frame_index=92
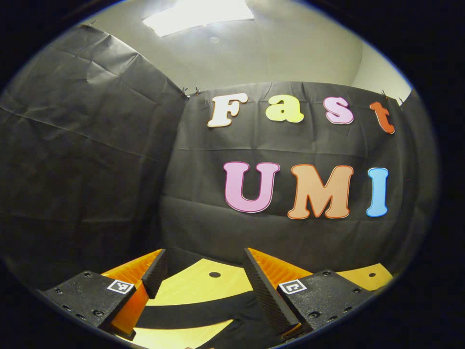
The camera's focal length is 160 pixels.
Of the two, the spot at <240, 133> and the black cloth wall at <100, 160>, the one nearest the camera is the black cloth wall at <100, 160>.
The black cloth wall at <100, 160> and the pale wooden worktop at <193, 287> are 70 centimeters apart.
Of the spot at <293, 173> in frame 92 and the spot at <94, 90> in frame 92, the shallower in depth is the spot at <94, 90> in frame 92.
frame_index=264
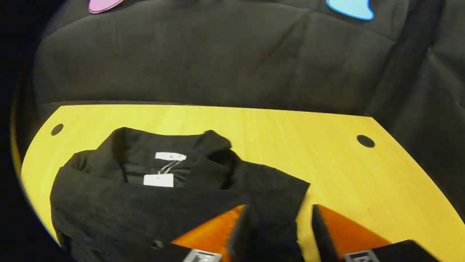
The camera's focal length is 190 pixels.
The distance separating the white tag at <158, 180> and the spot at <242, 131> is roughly 18 centimeters.
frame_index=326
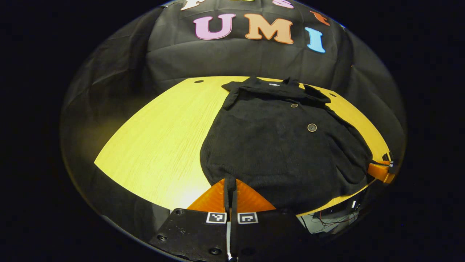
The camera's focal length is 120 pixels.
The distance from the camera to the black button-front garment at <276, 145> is 20 centimeters.
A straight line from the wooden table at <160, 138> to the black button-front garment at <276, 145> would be 24 centimeters long.
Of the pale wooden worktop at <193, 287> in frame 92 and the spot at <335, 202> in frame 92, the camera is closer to the pale wooden worktop at <193, 287> in frame 92.
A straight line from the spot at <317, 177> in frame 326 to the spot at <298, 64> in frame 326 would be 79 centimeters long.
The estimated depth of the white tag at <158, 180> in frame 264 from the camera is 24 centimeters.
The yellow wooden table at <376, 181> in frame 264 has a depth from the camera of 23 centimeters.
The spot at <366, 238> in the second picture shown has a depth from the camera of 6 centimeters.
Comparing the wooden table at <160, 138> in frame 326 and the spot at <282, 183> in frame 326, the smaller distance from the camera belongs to the spot at <282, 183> in frame 326.
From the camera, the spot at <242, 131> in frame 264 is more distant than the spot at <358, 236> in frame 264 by 28 centimeters.
